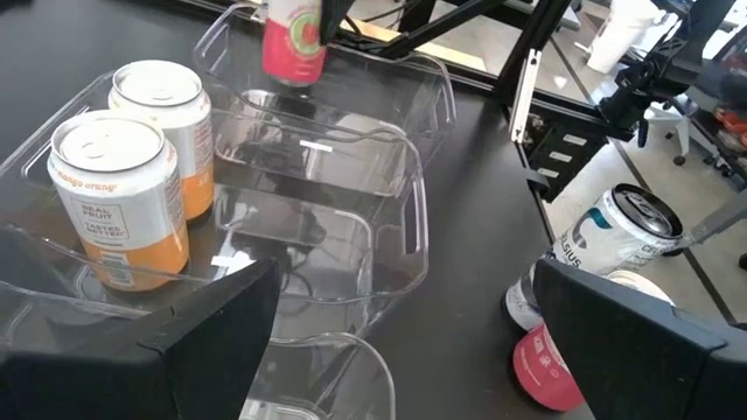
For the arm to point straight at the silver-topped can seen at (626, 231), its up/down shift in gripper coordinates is 4.6 cm down.
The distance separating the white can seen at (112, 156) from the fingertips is 20.3 cm.
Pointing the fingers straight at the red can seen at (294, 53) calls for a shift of 9.7 cm to the left and 7.9 cm up.
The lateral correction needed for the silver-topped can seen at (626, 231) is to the right.
